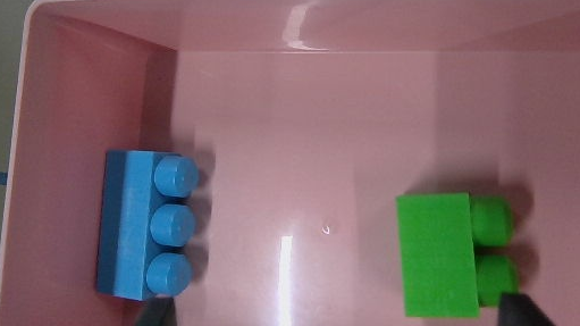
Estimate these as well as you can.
(1) I want to know the distance between the gripper fingertips and the blue brick near [129, 248]. Answer in inches.
Solution: The blue brick near [129, 248] sits 8.6 inches from the gripper's fingertips.
